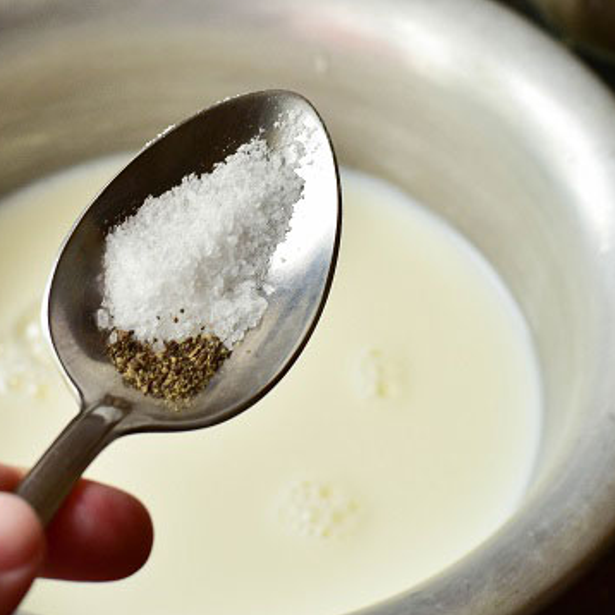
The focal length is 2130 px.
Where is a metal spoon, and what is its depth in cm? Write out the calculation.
Position in the image: (258, 342)
Edge pixels: (35, 507), (313, 109)
Size in the image = √((313 − 35)² + (507 − 109)²) = 485 px
True size ≈ 8.7 cm
Depth = focal length × true size ÷ size in the image = 2130 × 8.7 ÷ 485 = 38.2 cm
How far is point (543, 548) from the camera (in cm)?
36.0
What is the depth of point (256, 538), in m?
0.418
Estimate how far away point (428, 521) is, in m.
0.422
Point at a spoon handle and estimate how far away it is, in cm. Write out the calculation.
Position in the image: (69, 459)
Edge pixels: (31, 505), (112, 406)
Size in the image = √((112 − 31)² + (505 − 406)²) = 128 px
True size ≈ 2.0 cm
Depth = focal length × true size ÷ size in the image = 2130 × 2.0 ÷ 128 = 33.3 cm
